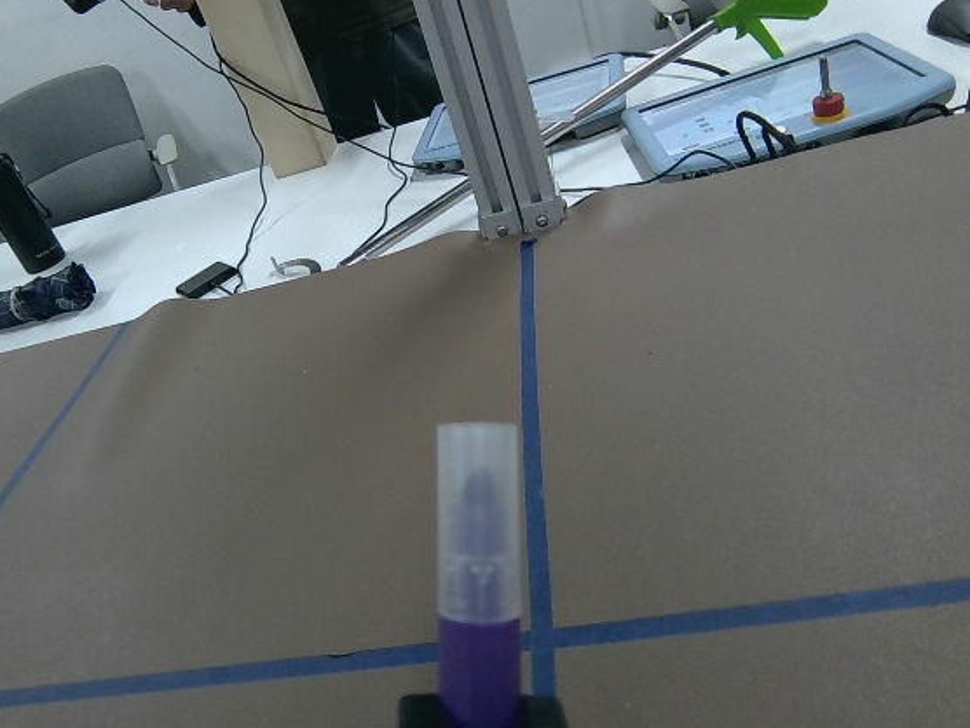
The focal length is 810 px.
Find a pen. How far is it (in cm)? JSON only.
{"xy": [480, 590], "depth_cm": 13.7}
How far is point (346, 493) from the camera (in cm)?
47.2
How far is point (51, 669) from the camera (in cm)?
43.3
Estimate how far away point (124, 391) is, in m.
0.67
